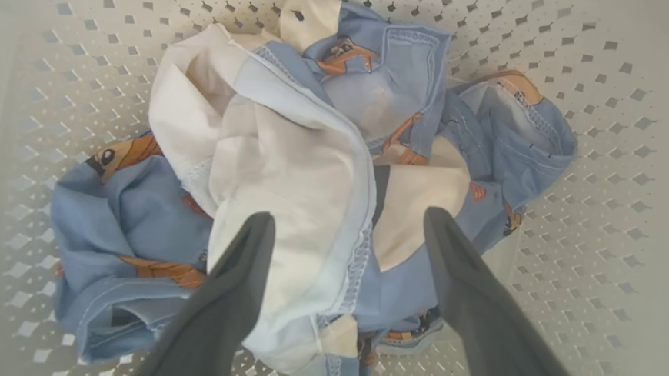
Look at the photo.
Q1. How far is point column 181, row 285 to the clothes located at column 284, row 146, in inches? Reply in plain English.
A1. About 3in apart.

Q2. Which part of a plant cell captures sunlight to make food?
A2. The chloroplast

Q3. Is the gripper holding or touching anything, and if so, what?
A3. Its fingers are open and don't seem to be gripping anything.

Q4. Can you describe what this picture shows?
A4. A gripper with two dark fingers is above a pale basket full of holes, which has crumpled blue and cream patterned fabric in it.

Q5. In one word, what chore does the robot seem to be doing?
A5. Laundry

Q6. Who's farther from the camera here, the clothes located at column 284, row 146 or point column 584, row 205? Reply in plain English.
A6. Point column 584, row 205, it's more distant.

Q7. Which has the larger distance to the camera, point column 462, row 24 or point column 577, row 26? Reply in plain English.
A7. My answer is point column 462, row 24.

